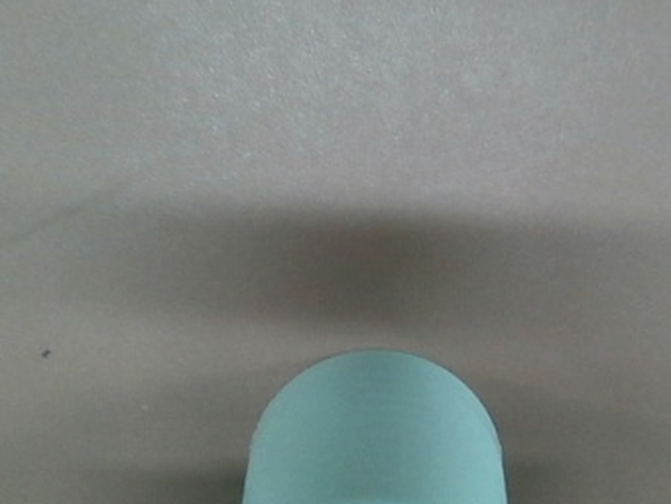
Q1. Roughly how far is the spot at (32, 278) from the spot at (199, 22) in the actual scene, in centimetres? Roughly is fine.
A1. 8

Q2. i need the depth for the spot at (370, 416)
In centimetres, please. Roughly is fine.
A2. 18

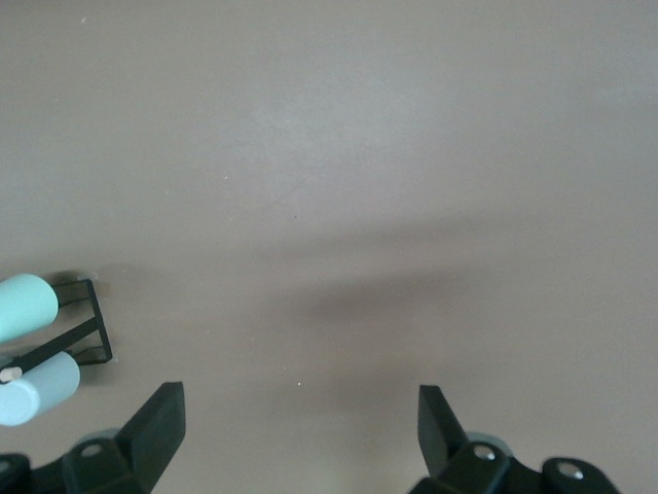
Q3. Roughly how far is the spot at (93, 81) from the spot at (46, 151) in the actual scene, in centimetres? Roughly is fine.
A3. 12

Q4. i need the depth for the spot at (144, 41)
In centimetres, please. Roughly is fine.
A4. 53

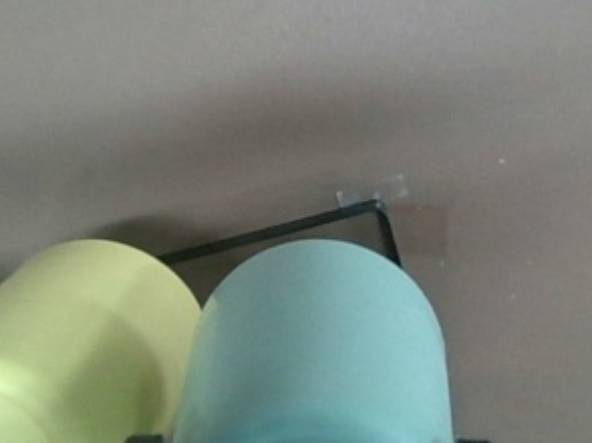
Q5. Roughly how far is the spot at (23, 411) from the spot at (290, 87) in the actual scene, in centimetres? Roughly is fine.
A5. 18

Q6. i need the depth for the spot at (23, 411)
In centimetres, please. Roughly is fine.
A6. 19

